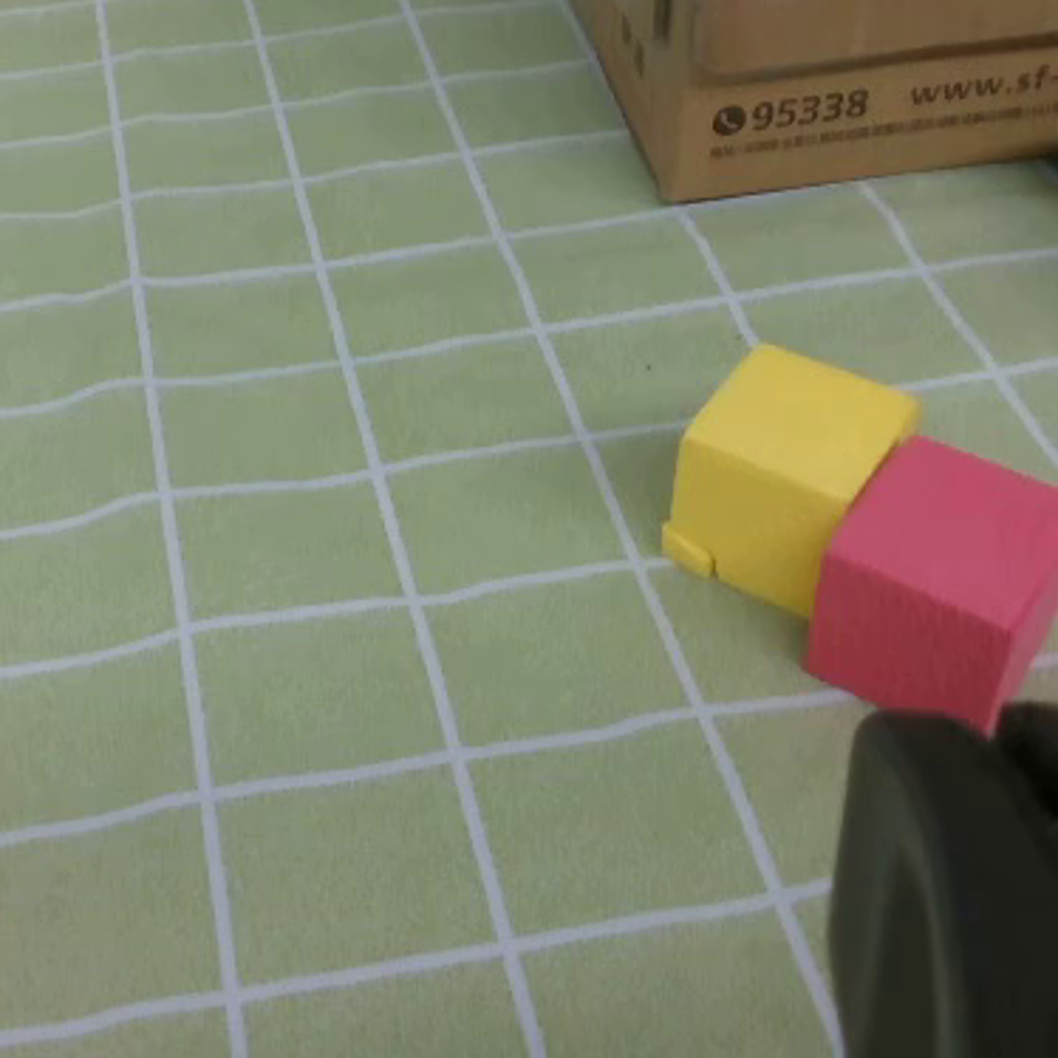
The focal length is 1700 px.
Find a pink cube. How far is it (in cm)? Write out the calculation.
Location: (949, 555)
Opposite edges: (829, 544), (1047, 624)
Apparent span = sqrt((1047 - 829)^2 + (624 - 544)^2) = 232 px
Actual span: about 4.1 cm
Distance = focal length * actual span / apparent span = 1700 * 4.1 / 232 = 30.0 cm
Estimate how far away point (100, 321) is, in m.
0.45
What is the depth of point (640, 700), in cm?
34.6
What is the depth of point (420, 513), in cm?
39.0
